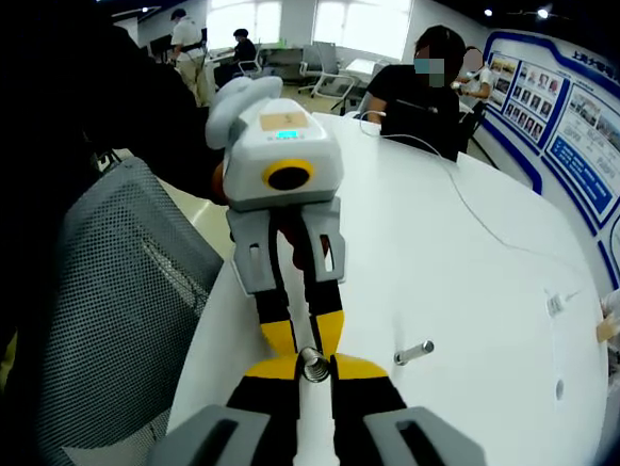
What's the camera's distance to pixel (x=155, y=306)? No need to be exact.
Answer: 0.18 m
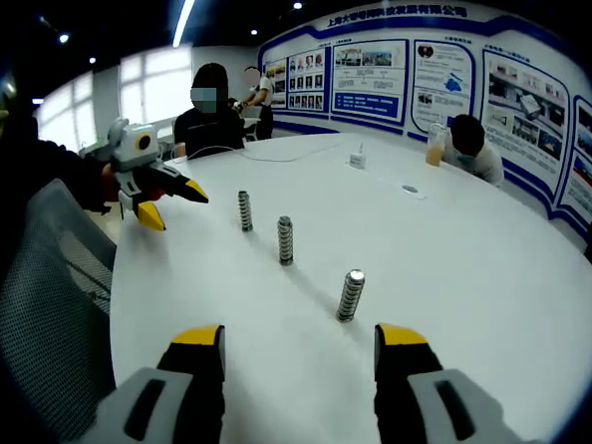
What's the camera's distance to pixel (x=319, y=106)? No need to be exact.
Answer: 2.85 m
